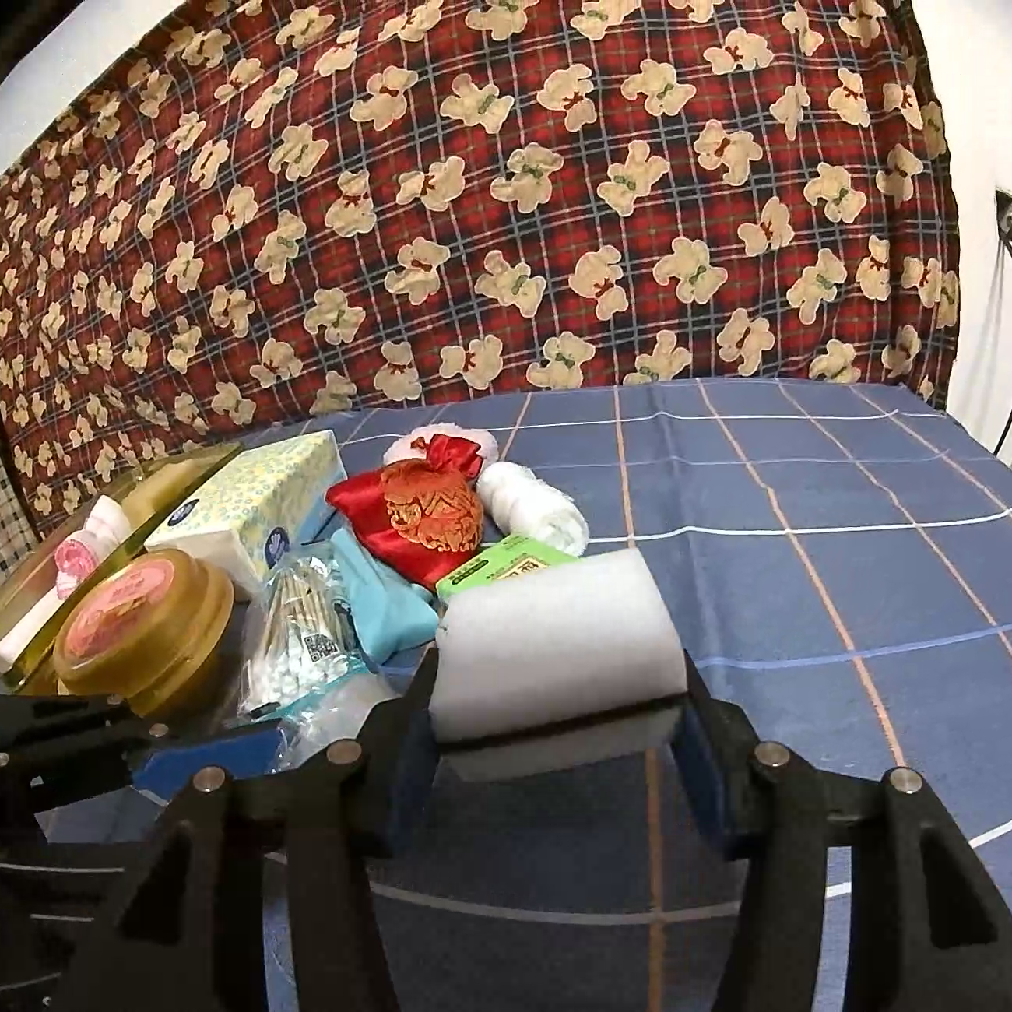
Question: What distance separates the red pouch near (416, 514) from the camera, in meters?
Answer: 0.215 m

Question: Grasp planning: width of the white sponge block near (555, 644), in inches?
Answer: 2.1 in

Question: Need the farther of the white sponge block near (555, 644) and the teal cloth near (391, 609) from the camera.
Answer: the teal cloth

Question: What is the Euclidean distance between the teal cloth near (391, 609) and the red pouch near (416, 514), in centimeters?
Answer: 5.0 cm

